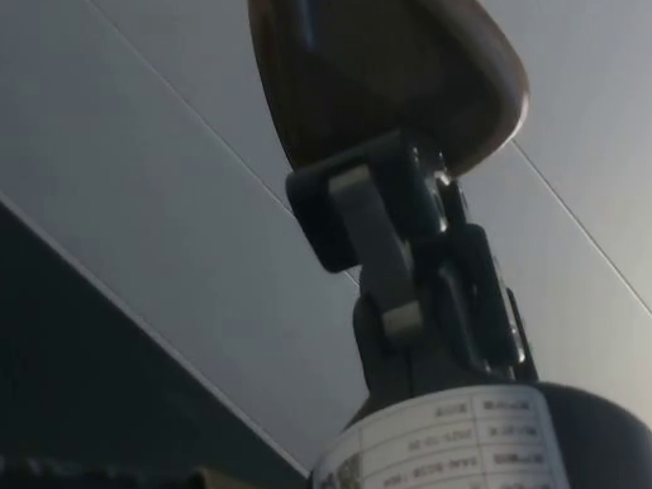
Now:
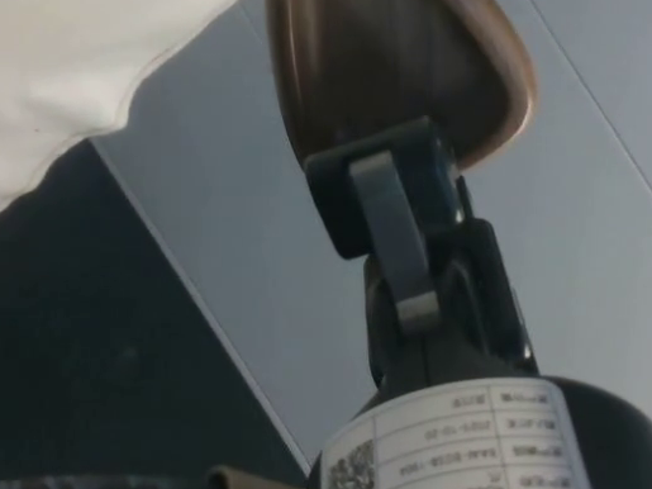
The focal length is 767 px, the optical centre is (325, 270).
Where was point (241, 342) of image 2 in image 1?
[51, 221]
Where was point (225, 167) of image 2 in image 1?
out of view
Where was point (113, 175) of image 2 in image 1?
out of view
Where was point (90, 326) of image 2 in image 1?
out of view
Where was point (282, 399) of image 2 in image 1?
[108, 266]
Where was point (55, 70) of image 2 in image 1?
out of view
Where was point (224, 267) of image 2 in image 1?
[13, 149]
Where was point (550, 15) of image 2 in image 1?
out of view
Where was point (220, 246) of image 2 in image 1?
[2, 127]
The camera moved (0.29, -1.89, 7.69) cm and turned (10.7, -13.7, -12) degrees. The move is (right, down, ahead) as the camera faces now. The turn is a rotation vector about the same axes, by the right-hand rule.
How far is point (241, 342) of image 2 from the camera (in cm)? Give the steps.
Match in image 1: (51, 221)
Lens distortion: small
Without the rotation = (51, 221) rotated by (-10.7, 13.7, 12) degrees = (245, 329)
Parallax in y = 329 − 342 = -13 px
Pixels from centre = 329 − 270 = 59 px
Depth = (focal length × move down − pixels from centre × move ahead) ÷ parallax = (767 × (-1.89) − 59 × 7.69) ÷ (-13) = (-1449.63 − 453.71) ÷ (-13) = -1903.34 ÷ (-13) = 146.4 cm
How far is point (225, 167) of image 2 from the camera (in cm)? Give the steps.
Match in image 1: out of view, so can't triangulate
Estimated depth ≈ 138.5 cm
